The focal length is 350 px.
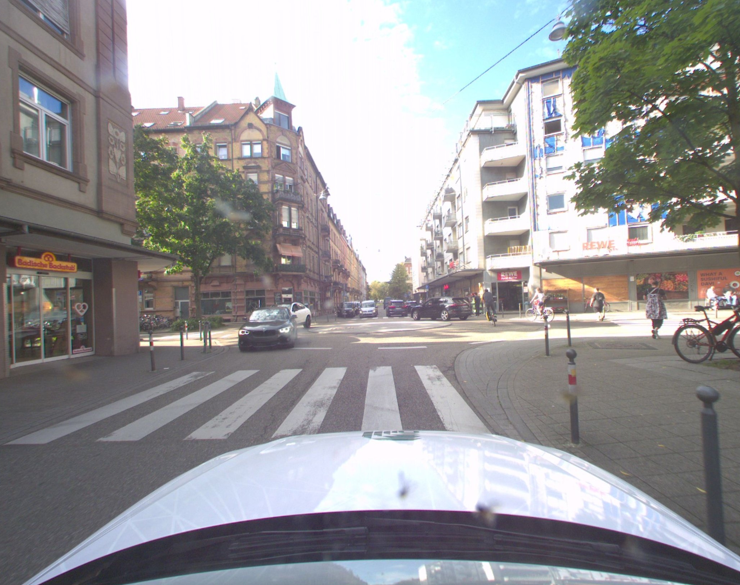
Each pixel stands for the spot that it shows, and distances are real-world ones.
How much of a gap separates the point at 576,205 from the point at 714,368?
346 cm

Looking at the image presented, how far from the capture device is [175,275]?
3407cm

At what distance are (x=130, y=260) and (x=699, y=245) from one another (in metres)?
28.7

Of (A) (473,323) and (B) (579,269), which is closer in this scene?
(A) (473,323)

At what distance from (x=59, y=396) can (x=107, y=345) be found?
16.9ft

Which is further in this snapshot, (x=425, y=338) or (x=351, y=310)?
(x=351, y=310)

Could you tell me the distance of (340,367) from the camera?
25.4 ft

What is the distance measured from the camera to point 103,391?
21.2ft

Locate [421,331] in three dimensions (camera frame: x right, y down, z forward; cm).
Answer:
(233, 170, 1533)

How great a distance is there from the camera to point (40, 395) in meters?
6.23

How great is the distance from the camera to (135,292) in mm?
11751

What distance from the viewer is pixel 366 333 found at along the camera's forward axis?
15.4m

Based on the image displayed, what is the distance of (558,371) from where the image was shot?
623cm

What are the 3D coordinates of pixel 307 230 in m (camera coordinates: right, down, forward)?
(-6.98, -7.02, 40.58)

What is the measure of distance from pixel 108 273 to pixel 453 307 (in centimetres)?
1722

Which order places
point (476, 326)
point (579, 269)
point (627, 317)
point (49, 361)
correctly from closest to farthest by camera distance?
1. point (49, 361)
2. point (476, 326)
3. point (627, 317)
4. point (579, 269)

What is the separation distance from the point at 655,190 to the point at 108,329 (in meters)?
13.8

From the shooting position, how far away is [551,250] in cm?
2418

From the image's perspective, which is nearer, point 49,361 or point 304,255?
point 49,361

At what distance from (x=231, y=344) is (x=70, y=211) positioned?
6750 millimetres

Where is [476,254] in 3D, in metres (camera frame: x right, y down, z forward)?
(8.80, -3.12, 28.22)

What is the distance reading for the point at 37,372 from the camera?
818 centimetres

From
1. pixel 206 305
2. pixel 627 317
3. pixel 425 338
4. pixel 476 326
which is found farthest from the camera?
pixel 206 305
